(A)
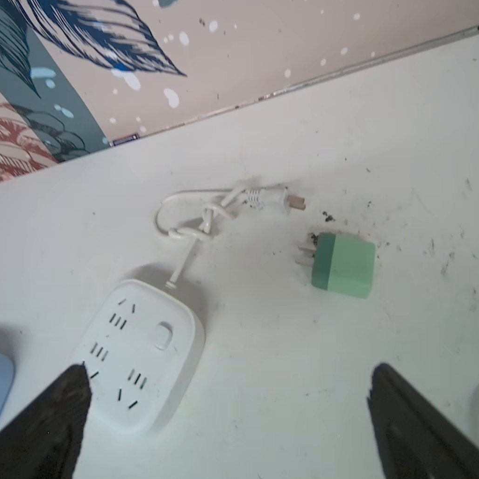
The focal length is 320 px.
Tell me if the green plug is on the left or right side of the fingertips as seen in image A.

right

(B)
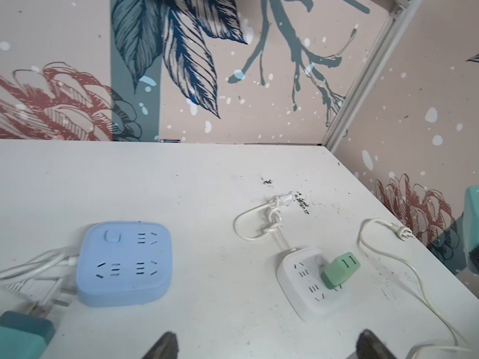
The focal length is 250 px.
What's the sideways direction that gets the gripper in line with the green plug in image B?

right

